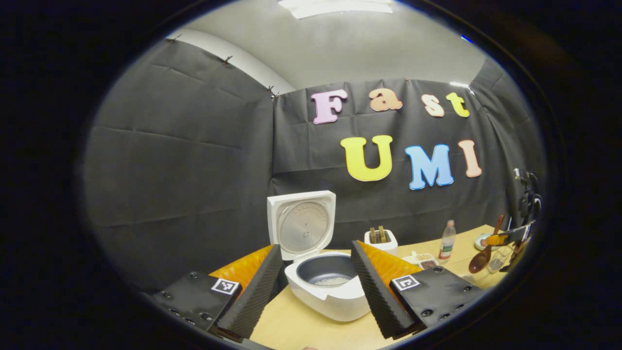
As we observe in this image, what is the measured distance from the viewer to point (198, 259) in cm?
53.2

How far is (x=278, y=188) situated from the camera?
1139 mm

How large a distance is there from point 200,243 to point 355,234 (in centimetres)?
93.7

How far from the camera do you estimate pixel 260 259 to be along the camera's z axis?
0.110 m

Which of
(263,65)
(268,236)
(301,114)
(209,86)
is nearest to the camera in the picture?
(209,86)

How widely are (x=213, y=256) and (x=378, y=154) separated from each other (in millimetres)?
1223

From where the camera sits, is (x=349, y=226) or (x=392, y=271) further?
(x=349, y=226)

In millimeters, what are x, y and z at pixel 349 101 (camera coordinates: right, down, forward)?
(296, -681, 1067)

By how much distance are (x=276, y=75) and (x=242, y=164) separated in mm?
2705

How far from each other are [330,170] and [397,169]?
1.470ft

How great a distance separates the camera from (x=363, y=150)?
3.203ft

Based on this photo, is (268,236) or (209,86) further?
(268,236)

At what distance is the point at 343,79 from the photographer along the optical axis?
8.140 ft

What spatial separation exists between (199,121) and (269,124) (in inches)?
26.23

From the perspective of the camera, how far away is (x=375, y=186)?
36.30 inches

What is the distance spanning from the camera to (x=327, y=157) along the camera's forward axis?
3.461 feet

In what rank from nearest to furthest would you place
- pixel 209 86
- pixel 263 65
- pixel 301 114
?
1. pixel 209 86
2. pixel 301 114
3. pixel 263 65

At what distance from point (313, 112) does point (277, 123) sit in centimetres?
33.7

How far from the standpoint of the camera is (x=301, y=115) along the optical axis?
47.33 inches

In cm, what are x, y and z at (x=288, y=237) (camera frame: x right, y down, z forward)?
(-7.8, 23.0, 47.8)

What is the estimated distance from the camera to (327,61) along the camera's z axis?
6.694ft

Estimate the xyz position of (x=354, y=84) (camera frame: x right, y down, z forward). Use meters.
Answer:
(0.364, -0.894, 1.065)
